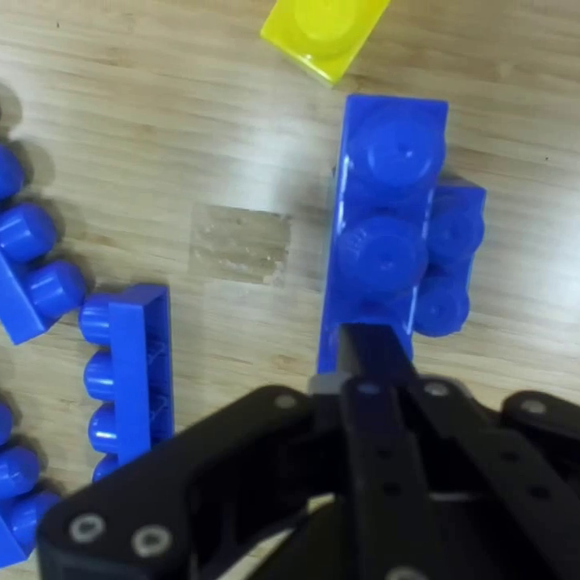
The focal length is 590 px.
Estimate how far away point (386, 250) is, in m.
0.184
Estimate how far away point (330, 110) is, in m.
0.277
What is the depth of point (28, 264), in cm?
29.9
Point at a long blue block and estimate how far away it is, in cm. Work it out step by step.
Location: (123, 319)
Edges: (85, 384), (170, 377)
Span in the image = √((170 - 85)² + (384 - 377)²) = 85 px
Actual span ≈ 4.5 cm
Distance = focal length · actual span / span in the image = 590 · 4.5 / 85 = 31.2 cm
